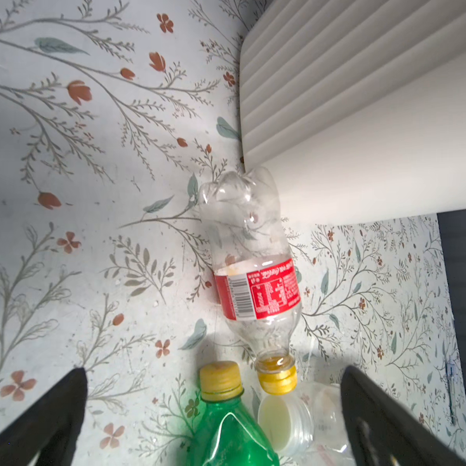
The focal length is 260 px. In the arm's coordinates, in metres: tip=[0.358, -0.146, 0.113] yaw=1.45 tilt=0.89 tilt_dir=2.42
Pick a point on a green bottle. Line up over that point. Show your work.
Green bottle: pixel (229, 442)
Where the gripper would land: (124, 346)
Error right in the image ≈ 0.066 m
Error up in the image ≈ -0.060 m
Image right, in the arm's axes = (cos(yaw), sin(yaw)) = (cos(1.45), sin(1.45)) = (0.121, 0.993)
Image up, in the arm's axes = (-sin(yaw), cos(yaw)) = (-0.993, 0.121)
Move = error right * image right + error up * image up = 0.066 * (0.121, 0.993) + (-0.060) * (-0.993, 0.121) = (0.068, 0.058) m
Goal = tip + move = (0.358, -0.146) + (0.068, 0.058) = (0.426, -0.088) m
Length of the move = sqrt(0.068^2 + 0.058^2) = 0.089 m
Lined up before moving (within 0.02 m)? 0.089 >= 0.02, so no
